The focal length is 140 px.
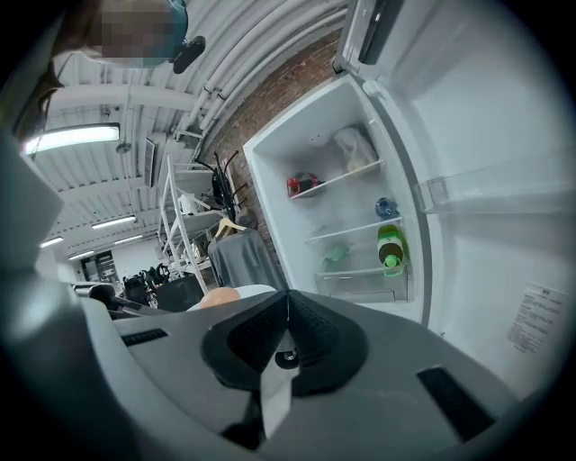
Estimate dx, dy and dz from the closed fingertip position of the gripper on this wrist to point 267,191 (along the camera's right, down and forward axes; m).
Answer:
(-0.072, -0.192, 0.403)

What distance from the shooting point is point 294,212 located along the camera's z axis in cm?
61.4

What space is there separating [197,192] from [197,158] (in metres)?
0.72

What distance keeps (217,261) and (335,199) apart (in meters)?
0.85

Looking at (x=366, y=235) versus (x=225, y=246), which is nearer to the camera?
(x=366, y=235)

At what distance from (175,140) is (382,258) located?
230.0 cm

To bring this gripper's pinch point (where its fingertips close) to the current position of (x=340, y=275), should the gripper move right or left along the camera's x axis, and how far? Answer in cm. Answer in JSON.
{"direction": "right", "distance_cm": 22.6}

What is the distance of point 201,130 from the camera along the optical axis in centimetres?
129.1

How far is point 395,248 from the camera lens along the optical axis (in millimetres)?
386

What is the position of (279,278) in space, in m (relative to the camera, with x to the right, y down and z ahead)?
(-0.050, 0.284, 0.726)

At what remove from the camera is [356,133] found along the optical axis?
0.45 m

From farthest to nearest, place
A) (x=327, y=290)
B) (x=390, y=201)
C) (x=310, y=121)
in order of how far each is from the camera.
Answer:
(x=327, y=290) → (x=390, y=201) → (x=310, y=121)

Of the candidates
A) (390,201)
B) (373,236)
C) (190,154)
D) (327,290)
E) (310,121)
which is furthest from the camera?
(190,154)

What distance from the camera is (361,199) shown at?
26.74 inches

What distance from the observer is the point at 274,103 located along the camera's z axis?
37.15 inches

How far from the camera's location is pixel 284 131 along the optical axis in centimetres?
42.7

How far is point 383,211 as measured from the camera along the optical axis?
44.8 cm

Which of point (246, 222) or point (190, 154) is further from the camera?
point (190, 154)

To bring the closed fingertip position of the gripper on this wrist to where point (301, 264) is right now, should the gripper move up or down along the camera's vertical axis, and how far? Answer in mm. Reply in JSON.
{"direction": "down", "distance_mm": 105}

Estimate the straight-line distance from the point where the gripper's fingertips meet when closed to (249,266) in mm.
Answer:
723

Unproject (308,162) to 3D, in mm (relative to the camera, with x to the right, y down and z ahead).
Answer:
(114, -375, 738)

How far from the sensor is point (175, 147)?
1.36 m

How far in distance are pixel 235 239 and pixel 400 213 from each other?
82.9 centimetres

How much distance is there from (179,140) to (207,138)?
0.38 metres

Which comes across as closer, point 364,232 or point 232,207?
point 364,232

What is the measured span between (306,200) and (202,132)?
5.329ft

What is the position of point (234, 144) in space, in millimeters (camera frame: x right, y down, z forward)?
(-600, -923, 1322)
